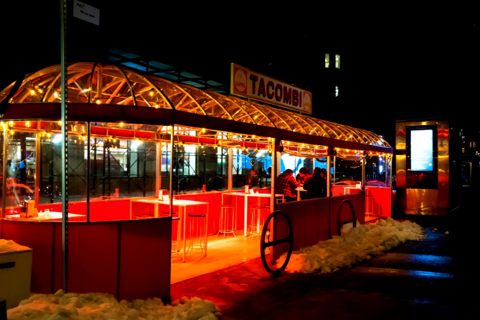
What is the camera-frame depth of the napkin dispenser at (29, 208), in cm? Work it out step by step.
Edges: (29, 200), (29, 217)
Real span parallel to the image plane ≈ 29.4 cm
Span in pixels = 217 - 200 = 17 px
Focal length ≈ 410 px
Distance = focal length × real span / span in pixels = 410 × 29.4 / 17 = 709.1 cm
